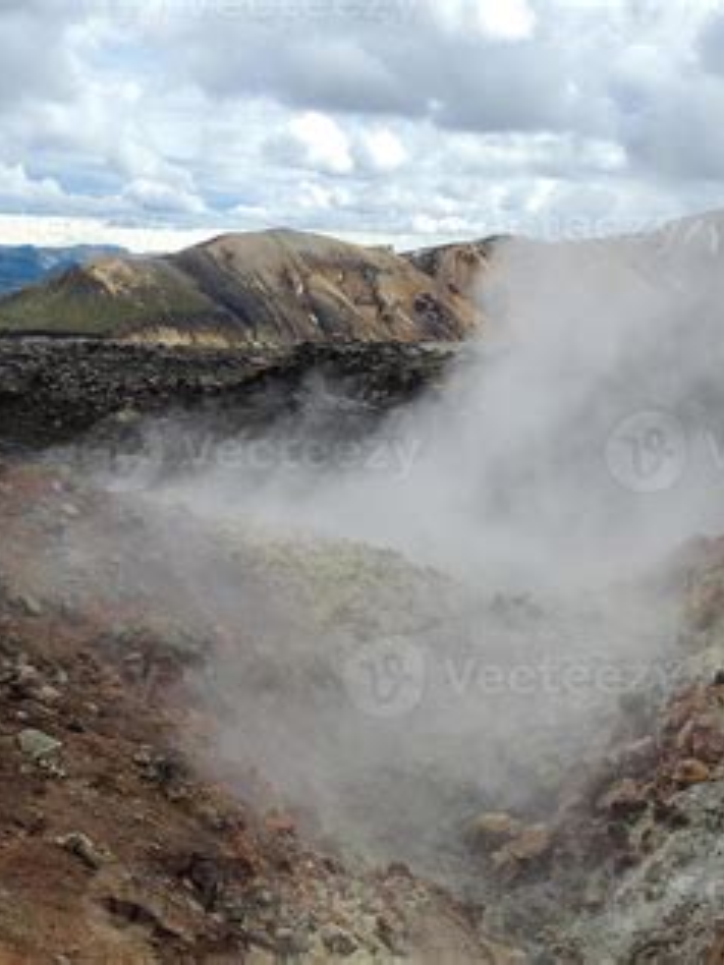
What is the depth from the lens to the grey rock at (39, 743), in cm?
969.5
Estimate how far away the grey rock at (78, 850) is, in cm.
857.4
